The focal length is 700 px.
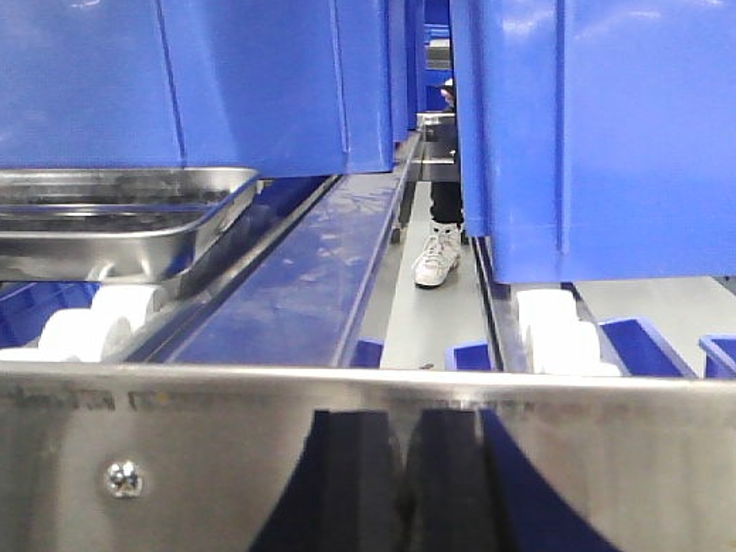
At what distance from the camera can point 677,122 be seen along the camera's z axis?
0.261m

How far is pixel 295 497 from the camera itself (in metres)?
0.093

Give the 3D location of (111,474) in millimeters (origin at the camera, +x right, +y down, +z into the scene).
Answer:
(-70, 55, 198)

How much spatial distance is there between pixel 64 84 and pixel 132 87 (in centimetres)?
4.2

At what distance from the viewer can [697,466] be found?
0.193 metres

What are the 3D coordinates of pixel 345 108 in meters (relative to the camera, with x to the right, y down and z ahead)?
(-0.014, -0.102, 0.427)

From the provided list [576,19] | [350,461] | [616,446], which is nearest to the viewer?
[350,461]

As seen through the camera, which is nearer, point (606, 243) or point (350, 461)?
point (350, 461)

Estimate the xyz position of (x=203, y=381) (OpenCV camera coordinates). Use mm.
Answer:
(-44, 28, 191)

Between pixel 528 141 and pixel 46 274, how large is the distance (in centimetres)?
24.9

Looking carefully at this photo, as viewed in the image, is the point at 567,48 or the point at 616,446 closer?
the point at 616,446

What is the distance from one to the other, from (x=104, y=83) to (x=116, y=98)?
0.036ft

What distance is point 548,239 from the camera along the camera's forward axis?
30.5cm

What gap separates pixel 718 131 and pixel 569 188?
5.8 centimetres

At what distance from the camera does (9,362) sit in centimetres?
20.4

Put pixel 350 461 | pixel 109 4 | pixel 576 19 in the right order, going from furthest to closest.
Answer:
pixel 109 4
pixel 576 19
pixel 350 461

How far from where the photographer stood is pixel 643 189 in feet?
0.899

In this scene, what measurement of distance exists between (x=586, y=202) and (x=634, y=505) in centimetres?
13.1

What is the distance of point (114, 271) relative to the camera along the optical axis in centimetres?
35.9

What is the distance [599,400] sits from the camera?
0.611ft

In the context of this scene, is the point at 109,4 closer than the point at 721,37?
No

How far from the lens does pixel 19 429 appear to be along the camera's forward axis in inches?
7.98

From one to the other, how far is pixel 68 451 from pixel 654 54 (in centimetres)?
23.9
